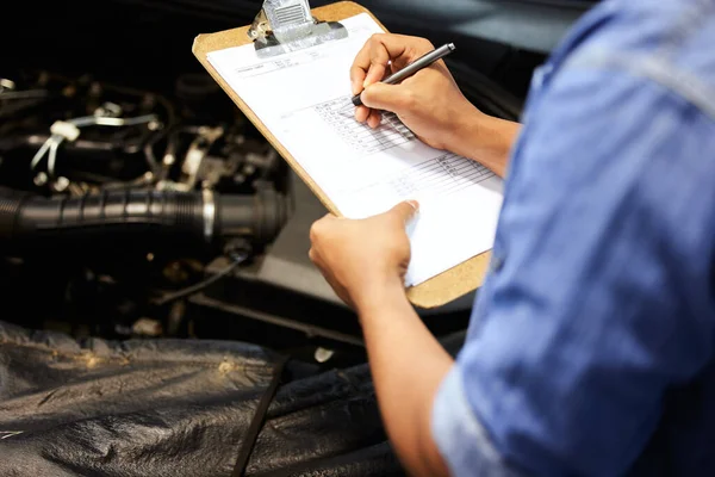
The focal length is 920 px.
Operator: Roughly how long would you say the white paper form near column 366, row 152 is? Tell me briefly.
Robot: Estimated 30.6cm.
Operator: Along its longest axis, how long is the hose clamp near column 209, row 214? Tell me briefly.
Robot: Somewhere around 6.7cm.
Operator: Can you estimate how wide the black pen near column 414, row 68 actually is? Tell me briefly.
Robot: Roughly 1.0cm.
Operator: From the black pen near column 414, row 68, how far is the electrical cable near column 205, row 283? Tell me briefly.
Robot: Roughly 43.7cm.
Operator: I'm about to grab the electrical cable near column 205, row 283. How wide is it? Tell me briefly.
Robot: Roughly 0.9cm.
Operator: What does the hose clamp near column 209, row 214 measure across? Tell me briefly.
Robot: 1.4cm or so.
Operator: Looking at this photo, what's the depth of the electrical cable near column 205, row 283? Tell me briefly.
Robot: I'd say 117.5cm.
